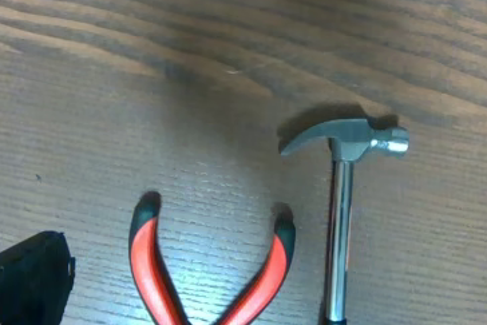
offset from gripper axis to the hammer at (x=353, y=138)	3.7 centimetres to the right; 4.4 centimetres down
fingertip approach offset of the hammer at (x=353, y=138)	12.7 centimetres
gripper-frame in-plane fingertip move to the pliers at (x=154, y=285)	6.2 centimetres to the left; 9.8 centimetres down
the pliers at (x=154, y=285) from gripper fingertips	14.0 centimetres
